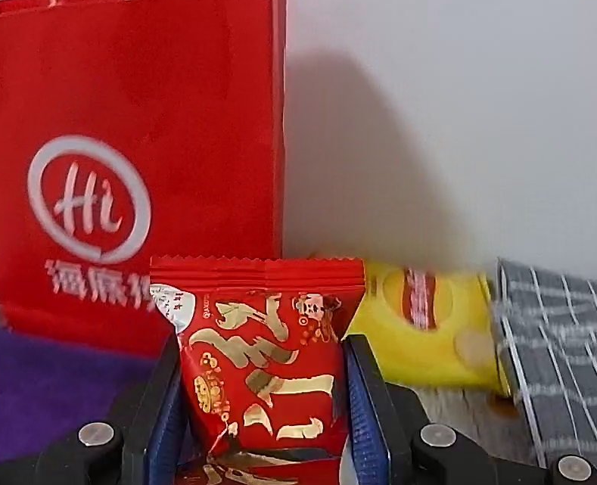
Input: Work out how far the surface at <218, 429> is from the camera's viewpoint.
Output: 90 millimeters
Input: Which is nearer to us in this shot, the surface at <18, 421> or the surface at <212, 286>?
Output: the surface at <212, 286>
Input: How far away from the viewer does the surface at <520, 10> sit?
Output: 299 millimeters
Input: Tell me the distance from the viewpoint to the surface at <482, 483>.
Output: 64 millimeters
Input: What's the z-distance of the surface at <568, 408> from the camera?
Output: 271 millimeters
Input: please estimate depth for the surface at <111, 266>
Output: 277 millimeters
